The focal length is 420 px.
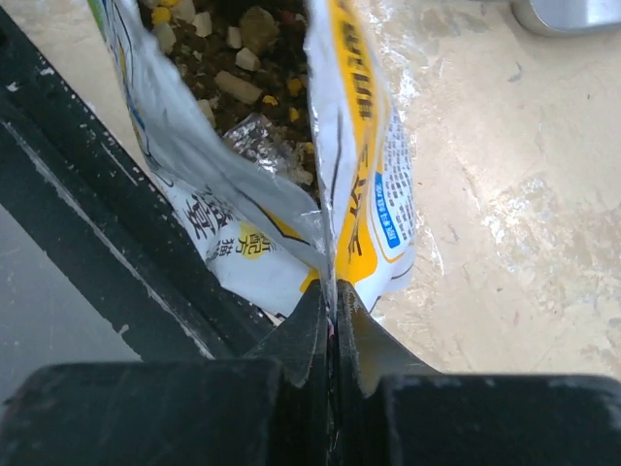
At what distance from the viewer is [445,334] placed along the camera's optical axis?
0.413 metres

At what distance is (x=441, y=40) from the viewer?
0.392 metres

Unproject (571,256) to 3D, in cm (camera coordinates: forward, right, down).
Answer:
(41.2, 26.8, 2.4)

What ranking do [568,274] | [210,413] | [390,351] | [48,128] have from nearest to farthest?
[210,413] → [390,351] → [48,128] → [568,274]

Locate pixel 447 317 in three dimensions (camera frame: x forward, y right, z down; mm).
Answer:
(412, 138, 85)

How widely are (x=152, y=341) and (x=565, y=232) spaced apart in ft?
1.366

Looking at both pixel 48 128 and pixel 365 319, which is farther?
pixel 48 128

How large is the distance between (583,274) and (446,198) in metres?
0.168

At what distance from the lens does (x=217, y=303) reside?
399mm

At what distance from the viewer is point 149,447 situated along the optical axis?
0.030 m

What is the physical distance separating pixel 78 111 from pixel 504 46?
15.66 inches

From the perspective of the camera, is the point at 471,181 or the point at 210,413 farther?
the point at 471,181

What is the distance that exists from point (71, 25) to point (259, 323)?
1.023 ft

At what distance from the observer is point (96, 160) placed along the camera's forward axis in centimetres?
38.7

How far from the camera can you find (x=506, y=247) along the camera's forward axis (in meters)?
0.409

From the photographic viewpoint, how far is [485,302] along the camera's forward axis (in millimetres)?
412

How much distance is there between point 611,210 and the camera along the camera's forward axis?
1.346ft
